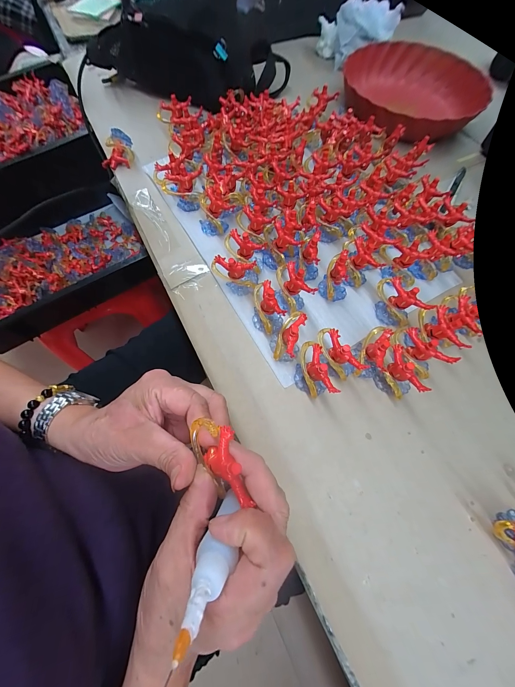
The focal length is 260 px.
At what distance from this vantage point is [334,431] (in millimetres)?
266

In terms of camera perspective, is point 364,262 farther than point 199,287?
No

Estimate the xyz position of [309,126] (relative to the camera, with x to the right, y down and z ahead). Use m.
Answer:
(0.083, -0.347, 0.417)

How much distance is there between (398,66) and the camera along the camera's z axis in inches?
20.30

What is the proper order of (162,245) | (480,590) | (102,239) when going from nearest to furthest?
(480,590) < (162,245) < (102,239)

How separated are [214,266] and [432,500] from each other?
31.9 cm

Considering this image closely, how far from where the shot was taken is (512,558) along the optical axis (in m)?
0.225

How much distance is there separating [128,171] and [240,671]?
1.225 meters

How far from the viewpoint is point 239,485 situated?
166 mm

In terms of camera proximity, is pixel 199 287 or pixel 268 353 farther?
pixel 199 287

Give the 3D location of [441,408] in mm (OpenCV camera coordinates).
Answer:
(197, 69, 278)

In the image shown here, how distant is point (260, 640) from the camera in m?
0.728

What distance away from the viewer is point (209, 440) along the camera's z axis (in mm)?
183

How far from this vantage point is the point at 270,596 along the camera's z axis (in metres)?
0.126

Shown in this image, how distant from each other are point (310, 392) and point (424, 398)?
12.7 centimetres

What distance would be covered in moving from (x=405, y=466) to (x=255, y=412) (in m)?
0.154

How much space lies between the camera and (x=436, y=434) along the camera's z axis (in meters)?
0.265

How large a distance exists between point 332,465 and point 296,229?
0.259 meters

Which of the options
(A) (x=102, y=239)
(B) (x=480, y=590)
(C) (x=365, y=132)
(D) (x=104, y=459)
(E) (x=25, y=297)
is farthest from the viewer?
(A) (x=102, y=239)

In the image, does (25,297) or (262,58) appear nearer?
(262,58)

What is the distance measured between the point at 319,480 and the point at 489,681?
17.8 centimetres

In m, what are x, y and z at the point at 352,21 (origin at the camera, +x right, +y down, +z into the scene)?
(0.182, -0.616, 0.498)

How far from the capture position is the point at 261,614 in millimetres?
129
